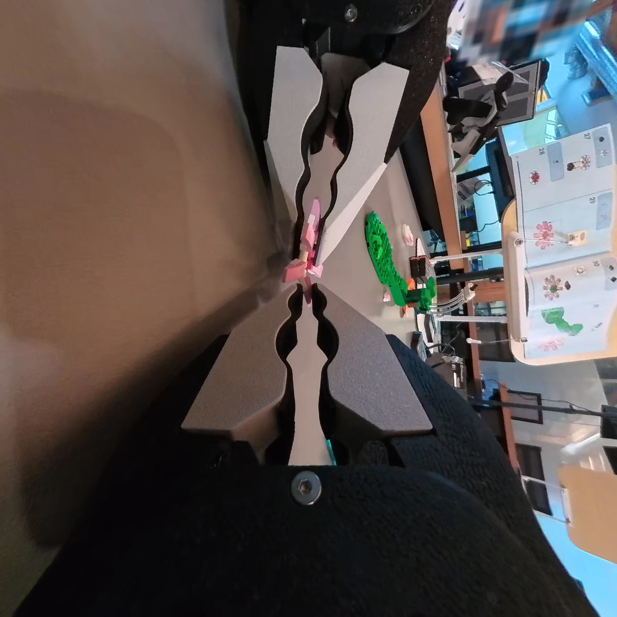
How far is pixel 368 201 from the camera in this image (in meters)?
0.313

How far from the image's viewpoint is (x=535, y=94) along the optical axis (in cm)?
118.9

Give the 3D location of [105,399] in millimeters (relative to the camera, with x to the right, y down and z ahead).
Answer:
(-63, 28, 81)

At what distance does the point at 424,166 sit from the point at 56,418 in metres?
0.664

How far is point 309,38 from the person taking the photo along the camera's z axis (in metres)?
0.124

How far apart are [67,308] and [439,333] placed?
0.708 metres

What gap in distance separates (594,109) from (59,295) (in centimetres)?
703.3

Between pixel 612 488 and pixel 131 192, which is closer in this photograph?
pixel 131 192

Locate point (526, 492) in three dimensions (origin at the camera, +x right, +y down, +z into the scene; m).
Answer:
(1.614, 1.357, 1.913)

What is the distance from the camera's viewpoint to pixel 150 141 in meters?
0.099

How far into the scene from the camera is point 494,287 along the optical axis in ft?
8.482

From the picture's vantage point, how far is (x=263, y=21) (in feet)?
0.402

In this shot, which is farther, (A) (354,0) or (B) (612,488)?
(B) (612,488)

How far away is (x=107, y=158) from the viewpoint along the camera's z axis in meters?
0.087

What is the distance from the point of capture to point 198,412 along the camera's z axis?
0.225 feet

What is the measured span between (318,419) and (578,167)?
548 millimetres

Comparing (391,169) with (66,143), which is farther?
(391,169)
